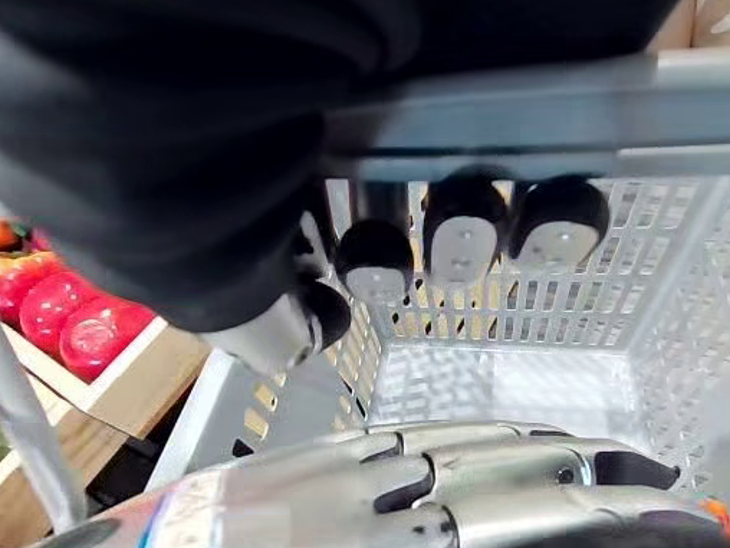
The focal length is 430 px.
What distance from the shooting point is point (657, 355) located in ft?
1.007

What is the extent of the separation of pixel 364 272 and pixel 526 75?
0.045m

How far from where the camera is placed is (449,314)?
36.6 centimetres

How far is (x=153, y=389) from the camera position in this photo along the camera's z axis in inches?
15.56

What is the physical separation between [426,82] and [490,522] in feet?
0.332

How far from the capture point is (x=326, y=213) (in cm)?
9.3

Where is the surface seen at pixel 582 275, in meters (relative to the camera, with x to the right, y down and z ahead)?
(0.156, 0.001, 0.310)

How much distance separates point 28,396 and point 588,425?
1.153ft

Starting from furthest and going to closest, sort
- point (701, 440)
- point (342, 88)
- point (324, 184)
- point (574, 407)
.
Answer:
point (574, 407) → point (701, 440) → point (324, 184) → point (342, 88)

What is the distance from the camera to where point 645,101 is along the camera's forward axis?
6.5 centimetres

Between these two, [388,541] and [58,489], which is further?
[58,489]

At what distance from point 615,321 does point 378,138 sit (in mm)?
331

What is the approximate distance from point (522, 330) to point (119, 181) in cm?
35.7

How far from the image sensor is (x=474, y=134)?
0.072 metres

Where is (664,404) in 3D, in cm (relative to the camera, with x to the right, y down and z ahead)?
(20.3, 8.9, 28.6)

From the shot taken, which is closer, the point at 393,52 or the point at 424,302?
the point at 393,52

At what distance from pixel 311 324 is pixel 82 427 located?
0.364 metres

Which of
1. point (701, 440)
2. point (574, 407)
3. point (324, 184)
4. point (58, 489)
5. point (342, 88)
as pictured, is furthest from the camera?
point (574, 407)

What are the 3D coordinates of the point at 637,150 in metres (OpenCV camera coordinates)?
(0.044, -0.020, 0.071)

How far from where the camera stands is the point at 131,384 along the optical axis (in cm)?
37.7

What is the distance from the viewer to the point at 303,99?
5.7 cm

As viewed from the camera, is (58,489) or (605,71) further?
(58,489)

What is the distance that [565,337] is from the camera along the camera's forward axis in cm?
36.0
